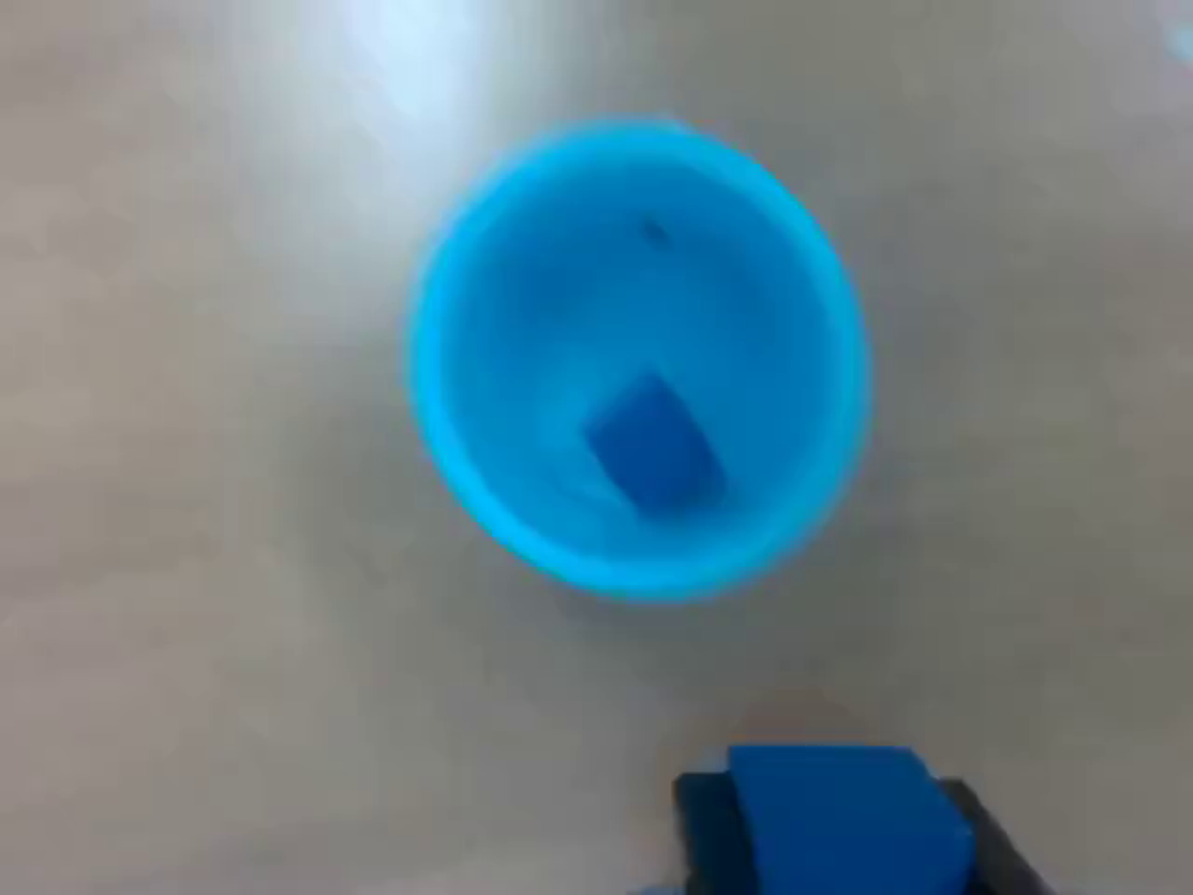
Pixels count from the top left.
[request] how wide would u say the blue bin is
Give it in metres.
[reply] 0.098
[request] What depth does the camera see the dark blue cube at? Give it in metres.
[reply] 0.292
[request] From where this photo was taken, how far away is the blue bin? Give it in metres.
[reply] 0.317
